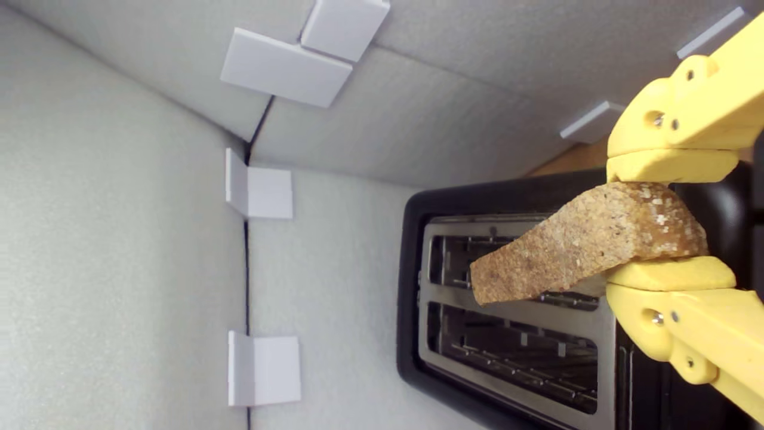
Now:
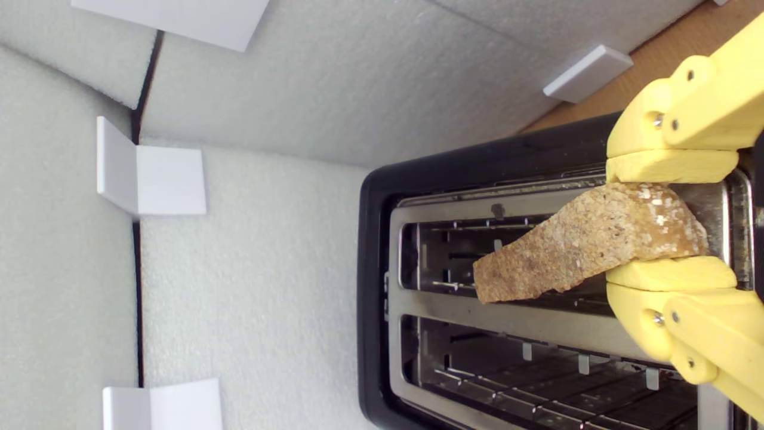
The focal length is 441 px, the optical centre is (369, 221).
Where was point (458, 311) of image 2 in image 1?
[472, 302]
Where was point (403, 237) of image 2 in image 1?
[432, 246]
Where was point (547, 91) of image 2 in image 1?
[563, 134]
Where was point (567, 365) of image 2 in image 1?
[551, 347]
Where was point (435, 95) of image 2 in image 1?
[469, 135]
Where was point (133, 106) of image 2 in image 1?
[249, 140]
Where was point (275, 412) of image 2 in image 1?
[334, 367]
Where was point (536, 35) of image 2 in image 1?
[548, 95]
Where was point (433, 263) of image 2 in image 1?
[454, 266]
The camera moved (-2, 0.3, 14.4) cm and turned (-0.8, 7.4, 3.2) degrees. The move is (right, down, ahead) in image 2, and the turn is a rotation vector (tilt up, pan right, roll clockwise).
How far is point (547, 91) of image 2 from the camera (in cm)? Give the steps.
Match in image 1: (563, 134)
Lens distortion: small
Corrected for the turn = (563, 134) rotated by (0.8, -7.4, -3.2) degrees = (494, 123)
Shift in x = 494 - 547 = -53 px
Pixels from centre = 494 - 369 = 125 px
Depth = (focal length * move right - pixels from centre * move ahead) / shift = (441 * (-2) - 125 * 14.4) / (-53) = (-882 - 1800) / (-53) = -2682 / (-53) = 50.6 cm
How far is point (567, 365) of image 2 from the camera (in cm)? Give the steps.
Match in image 1: (551, 347)
Lens distortion: small
Corrected for the turn = (551, 347) rotated by (0.8, -7.4, -3.2) degrees = (493, 327)
Shift in x = 493 - 567 = -74 px
Pixels from centre = 493 - 369 = 124 px
Depth = (focal length * move right - pixels from centre * move ahead) / shift = (441 * (-2) - 124 * 14.4) / (-74) = (-882 - 1785.6) / (-74) = -2667.6 / (-74) = 36.0 cm
